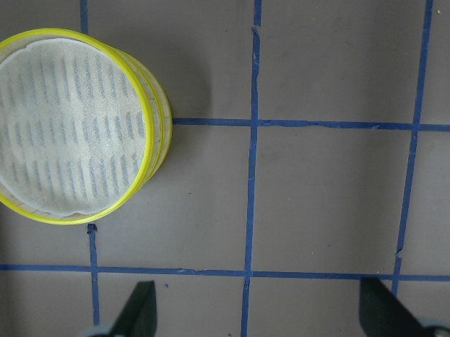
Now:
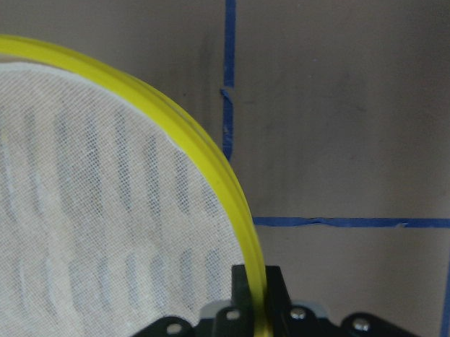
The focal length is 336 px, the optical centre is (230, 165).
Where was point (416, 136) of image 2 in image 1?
[387, 62]
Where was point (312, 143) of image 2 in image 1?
[314, 66]
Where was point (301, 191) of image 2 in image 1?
[306, 101]
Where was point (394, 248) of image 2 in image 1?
[370, 144]
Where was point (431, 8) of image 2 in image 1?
out of view
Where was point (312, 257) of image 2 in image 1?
[312, 149]
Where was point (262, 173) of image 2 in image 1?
[279, 88]
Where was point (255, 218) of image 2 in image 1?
[273, 120]
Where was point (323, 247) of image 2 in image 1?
[320, 142]
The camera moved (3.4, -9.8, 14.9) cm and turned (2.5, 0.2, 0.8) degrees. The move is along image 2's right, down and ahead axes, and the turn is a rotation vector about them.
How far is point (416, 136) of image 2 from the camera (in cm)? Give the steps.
Match in image 1: (387, 62)
Lens distortion: small
Corrected for the turn = (387, 62) rotated by (-2.5, -0.2, -0.8) degrees = (382, 76)
Parallax in y = 76 - 136 = -60 px
Pixels from centre = 76 - 165 = -89 px
Depth = (focal length * move down - pixels from centre * move ahead) / parallax = (336 * (-9.8) - (-89) * 14.9) / (-60) = (-3292.8 - (-1326.1)) / (-60) = -1966.7 / (-60) = 32.8 cm
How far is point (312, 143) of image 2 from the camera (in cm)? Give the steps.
Match in image 1: (314, 66)
Lens distortion: small
Corrected for the turn = (314, 66) rotated by (-2.5, -0.2, -0.8) degrees = (310, 81)
Parallax in y = 81 - 143 = -62 px
Pixels from centre = 81 - 165 = -84 px
Depth = (focal length * move down - pixels from centre * move ahead) / parallax = (336 * (-9.8) - (-84) * 14.9) / (-62) = (-3292.8 - (-1251.6)) / (-62) = -2041.2 / (-62) = 32.9 cm
